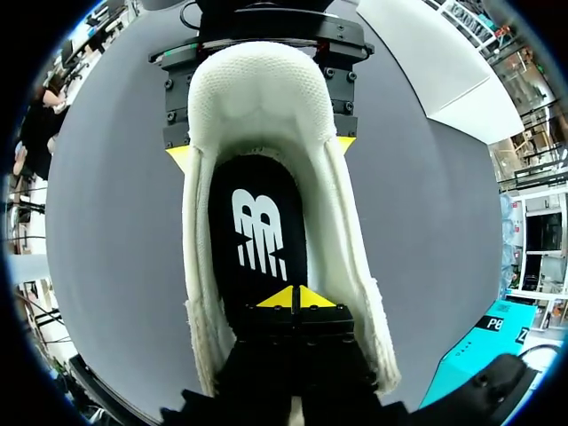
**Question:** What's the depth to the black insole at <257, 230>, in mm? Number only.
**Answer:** 107

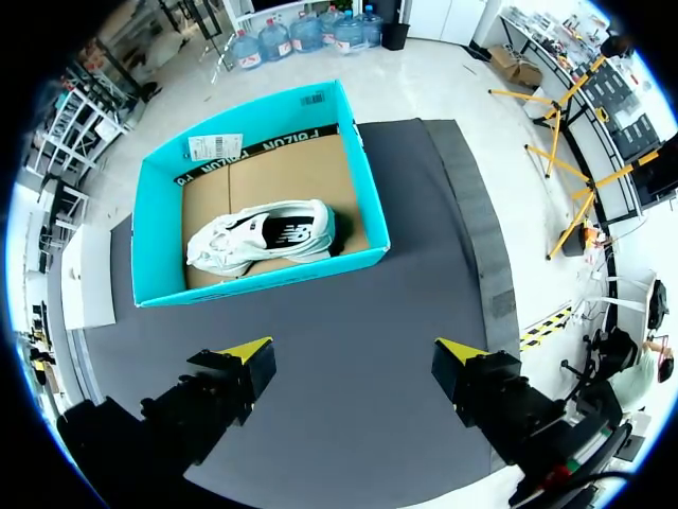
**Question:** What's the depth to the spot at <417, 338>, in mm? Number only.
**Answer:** 371

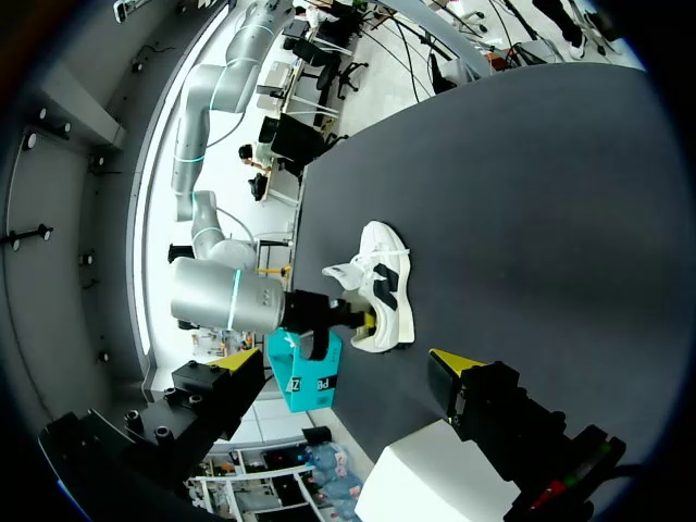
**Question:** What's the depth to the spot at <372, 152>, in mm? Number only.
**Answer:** 619

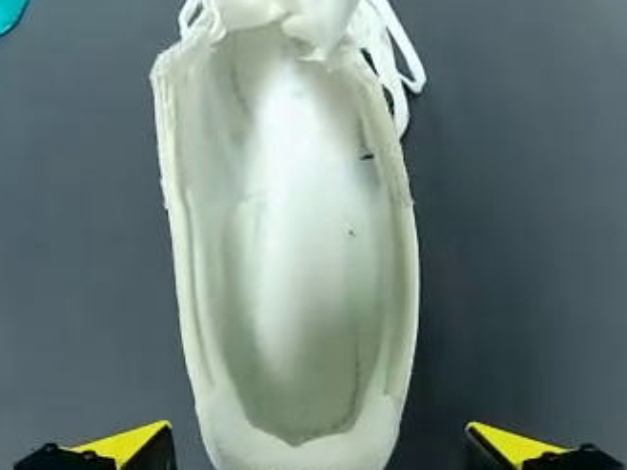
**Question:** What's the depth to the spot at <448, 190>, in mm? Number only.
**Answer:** 210

